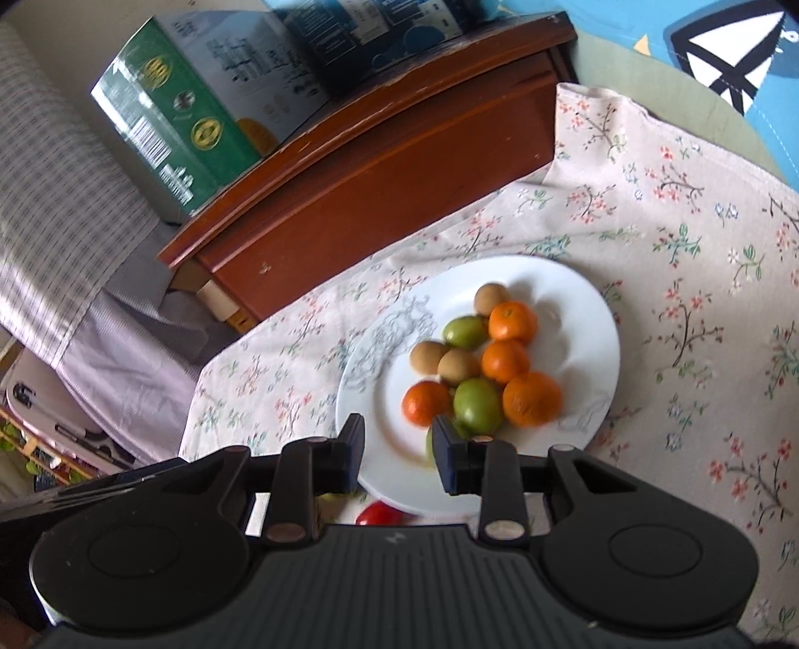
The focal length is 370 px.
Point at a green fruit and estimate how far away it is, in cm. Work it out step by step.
Pixel: (478, 406)
Edge pixels: (453, 406), (501, 406)
Size in the image = 501 - 453 = 48 px
Physical size: about 2.8 cm
Depth = focal length * physical size / size in the image = 370 * 2.8 / 48 = 21.6 cm
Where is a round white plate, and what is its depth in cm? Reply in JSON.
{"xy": [575, 345], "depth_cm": 21.6}
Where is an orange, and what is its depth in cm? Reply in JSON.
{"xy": [531, 397], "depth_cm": 18.7}
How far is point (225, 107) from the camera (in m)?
0.27
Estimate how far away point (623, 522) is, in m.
0.05
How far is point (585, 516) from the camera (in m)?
0.06
